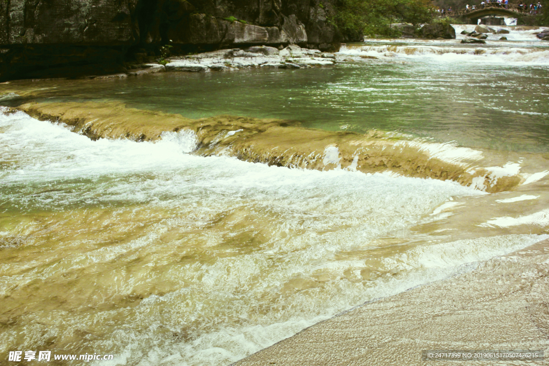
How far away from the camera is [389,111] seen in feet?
22.0

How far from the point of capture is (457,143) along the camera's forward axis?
4672mm

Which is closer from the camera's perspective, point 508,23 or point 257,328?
point 257,328

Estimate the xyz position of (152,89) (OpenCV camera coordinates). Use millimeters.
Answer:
(-3268, -2514, 10281)

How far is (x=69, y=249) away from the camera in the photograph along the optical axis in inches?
112

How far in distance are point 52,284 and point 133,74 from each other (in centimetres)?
1262

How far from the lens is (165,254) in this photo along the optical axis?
2.71 meters

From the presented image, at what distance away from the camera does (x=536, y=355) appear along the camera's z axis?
1.51m

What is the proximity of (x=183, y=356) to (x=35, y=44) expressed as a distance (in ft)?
41.2

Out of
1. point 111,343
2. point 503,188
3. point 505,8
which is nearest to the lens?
point 111,343

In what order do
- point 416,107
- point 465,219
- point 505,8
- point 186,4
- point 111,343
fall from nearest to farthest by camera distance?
1. point 111,343
2. point 465,219
3. point 416,107
4. point 186,4
5. point 505,8

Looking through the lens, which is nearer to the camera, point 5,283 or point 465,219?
point 5,283

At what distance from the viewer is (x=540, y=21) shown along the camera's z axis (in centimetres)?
4041

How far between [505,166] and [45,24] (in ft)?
41.0

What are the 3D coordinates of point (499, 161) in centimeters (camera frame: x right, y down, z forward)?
(240, -23, 409)

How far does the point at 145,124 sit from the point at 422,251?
519cm

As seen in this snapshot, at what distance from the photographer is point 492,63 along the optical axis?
15758 millimetres

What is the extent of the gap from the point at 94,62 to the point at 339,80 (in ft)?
27.7

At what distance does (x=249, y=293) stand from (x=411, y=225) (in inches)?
59.6

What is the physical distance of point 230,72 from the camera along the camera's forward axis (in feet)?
48.6

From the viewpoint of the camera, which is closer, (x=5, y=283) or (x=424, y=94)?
(x=5, y=283)

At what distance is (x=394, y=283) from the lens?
2238 mm

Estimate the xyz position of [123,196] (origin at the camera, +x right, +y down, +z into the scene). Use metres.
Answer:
(-1.53, 0.14, 3.88)
